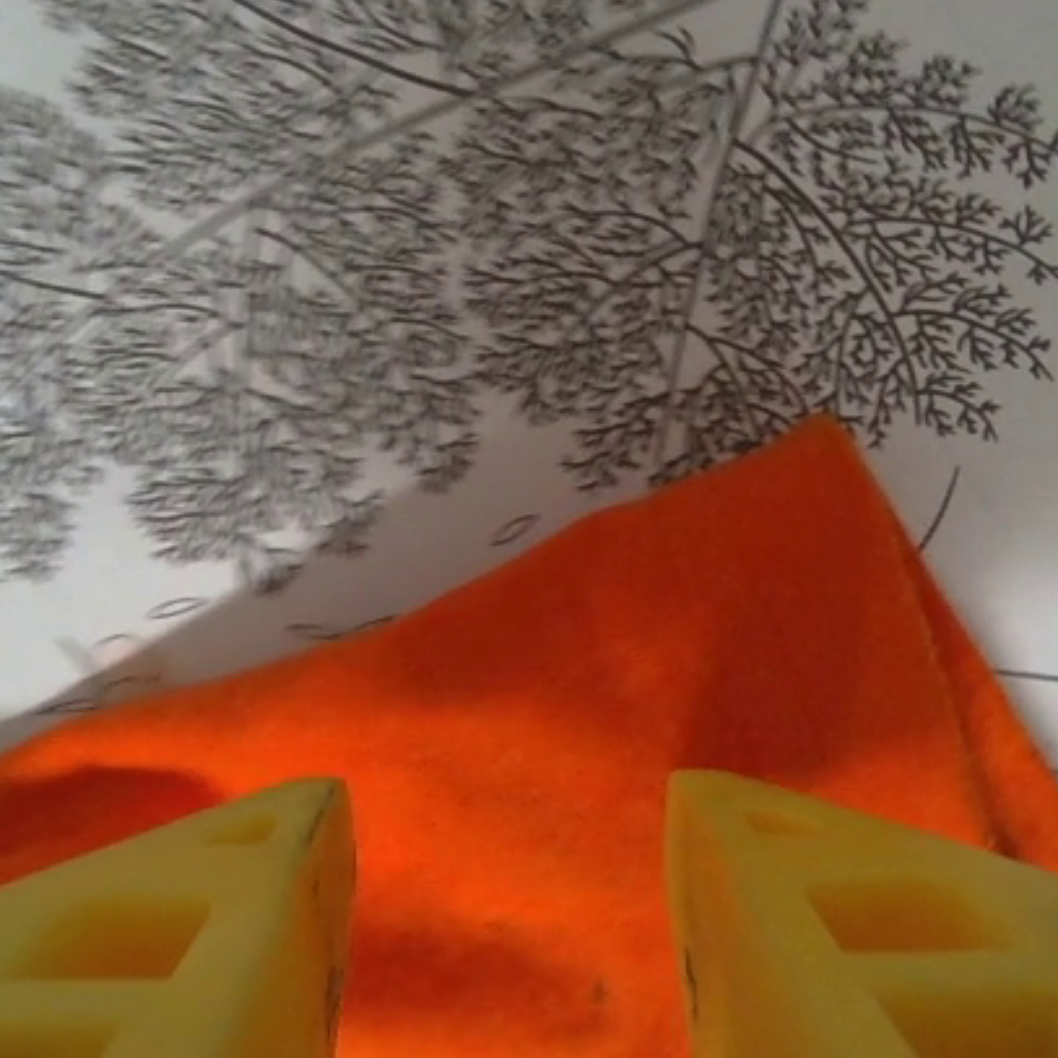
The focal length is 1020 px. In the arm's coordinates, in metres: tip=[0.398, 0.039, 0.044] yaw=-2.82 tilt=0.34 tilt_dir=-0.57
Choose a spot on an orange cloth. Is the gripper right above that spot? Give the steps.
Orange cloth: pixel (752, 622)
Where the gripper would land: (541, 735)
Error right in the image ~ 0.022 m
Error up in the image ~ 0.013 m
Image right, in the arm's axes = (cos(yaw), sin(yaw)) = (cos(-2.82), sin(-2.82)) = (-0.949, -0.316)
Image up, in the arm's axes = (-sin(yaw), cos(yaw)) = (0.316, -0.949)
Move = error right * image right + error up * image up = 0.022 * (-0.949, -0.316) + 0.013 * (0.316, -0.949) = (-0.017, -0.019) m
New position = tip + move = (0.398, 0.039) + (-0.017, -0.019) = (0.381, 0.020) m
Distance to move = sqrt((-0.017)**2 + (-0.019)**2) = 0.025 m
Lined up (within 0.02 m)? 0.025 >= 0.02, so no
